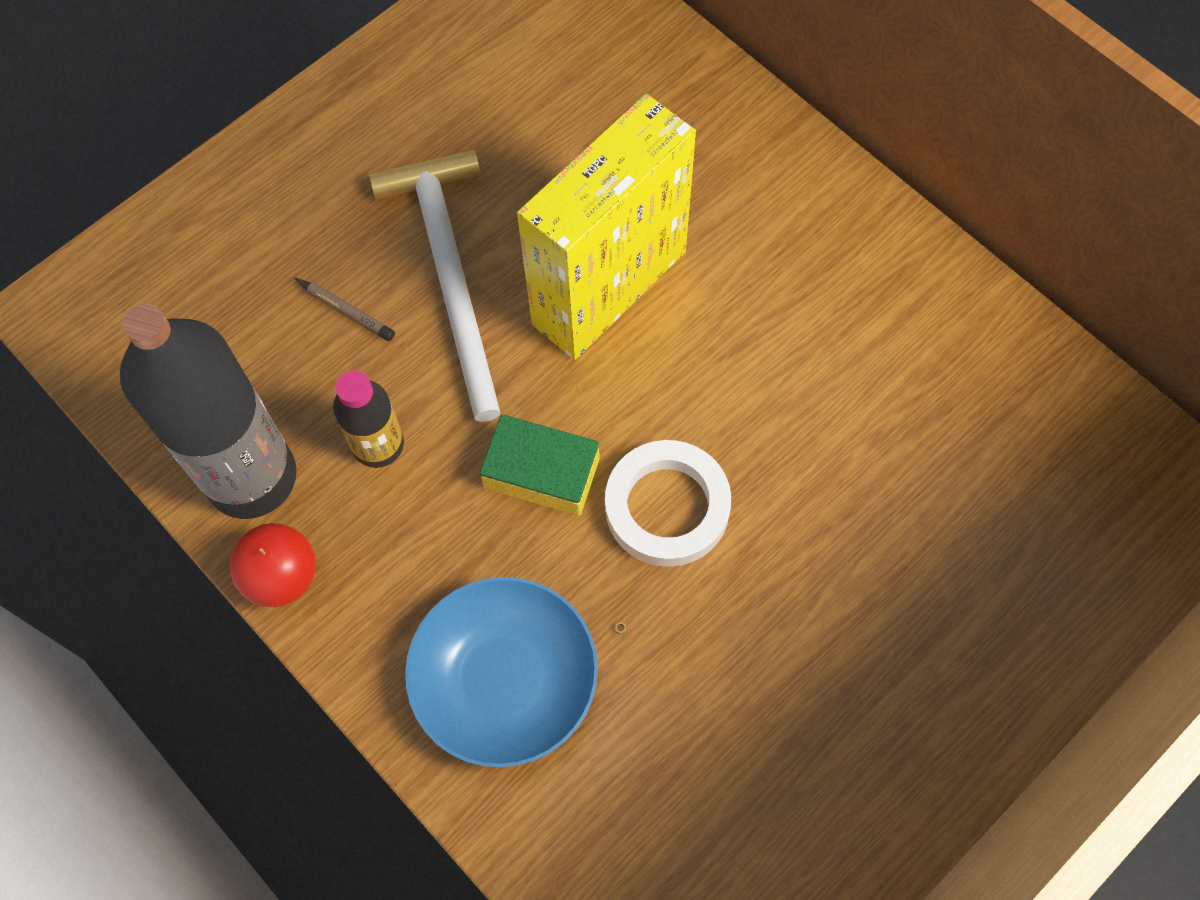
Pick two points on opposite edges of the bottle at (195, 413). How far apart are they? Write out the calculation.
Real size ~ 8.5 cm
Edge pixels: (160, 440), (246, 376)
Size in pixels = sqrt((246 - 160)**2 + (440 - 376)**2) = 107 px
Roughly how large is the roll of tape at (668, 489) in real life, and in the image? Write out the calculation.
Real size ~ 12.0 cm
Edge pixels: (668, 440), (668, 566)
Size in pixels = 566 - 440 = 126 px
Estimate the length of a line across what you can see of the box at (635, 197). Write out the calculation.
Real size ~ 21.6 cm
Edge pixels: (529, 302), (694, 141)
Size in pixels = sqrt((694 - 529)**2 + (302 - 141)**2) = 231 px
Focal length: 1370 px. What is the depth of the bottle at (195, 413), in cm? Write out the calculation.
Depth = focal length * real size / size in pixels = 1370 * 8.5 / 107 = 108.8 cm
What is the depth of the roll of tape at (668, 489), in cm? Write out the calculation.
Depth = focal length * real size / size in pixels = 1370 * 12.0 / 126 = 130.5 cm
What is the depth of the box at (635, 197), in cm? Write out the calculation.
Depth = focal length * real size / size in pixels = 1370 * 21.6 / 231 = 128.1 cm
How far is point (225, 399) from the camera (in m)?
1.081
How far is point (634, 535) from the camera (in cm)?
123.9
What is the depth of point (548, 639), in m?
1.220
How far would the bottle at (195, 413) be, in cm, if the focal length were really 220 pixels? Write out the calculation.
Depth = focal length * real size / size in pixels = 220 * 8.5 / 107 = 17.5 cm
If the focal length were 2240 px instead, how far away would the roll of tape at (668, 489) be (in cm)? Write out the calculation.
Depth = focal length * real size / size in pixels = 2240 * 12.0 / 126 = 213.3 cm
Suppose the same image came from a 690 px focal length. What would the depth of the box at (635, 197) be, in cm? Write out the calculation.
Depth = focal length * real size / size in pixels = 690 * 21.6 / 231 = 64.5 cm
